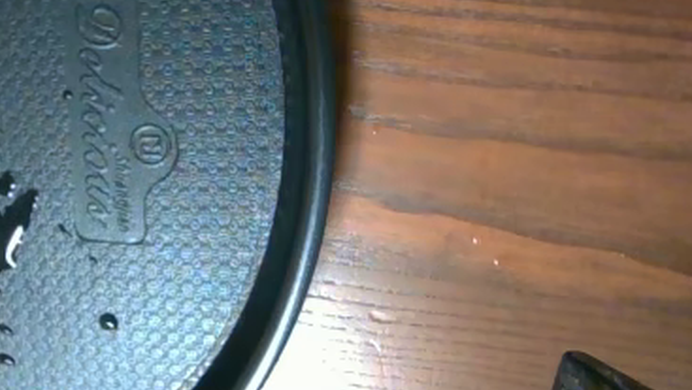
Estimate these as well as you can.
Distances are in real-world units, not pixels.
* **measured distance point 264,291 to point 510,266:** 8 centimetres
* **measured distance point 515,117 to point 455,144:** 2 centimetres
* **measured distance point 42,206 to point 59,93:** 4 centimetres
